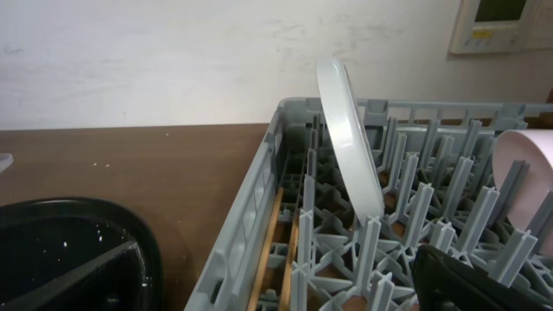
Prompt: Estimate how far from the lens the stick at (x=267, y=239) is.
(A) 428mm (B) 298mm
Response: B

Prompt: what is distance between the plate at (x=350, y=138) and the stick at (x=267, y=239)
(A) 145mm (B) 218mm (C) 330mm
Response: A

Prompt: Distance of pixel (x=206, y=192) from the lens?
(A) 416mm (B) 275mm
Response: A

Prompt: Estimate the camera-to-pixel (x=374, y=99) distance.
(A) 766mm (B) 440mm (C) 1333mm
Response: B

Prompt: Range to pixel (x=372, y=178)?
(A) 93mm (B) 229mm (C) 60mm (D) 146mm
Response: B

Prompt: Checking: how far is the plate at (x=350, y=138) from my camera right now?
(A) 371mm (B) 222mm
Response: B

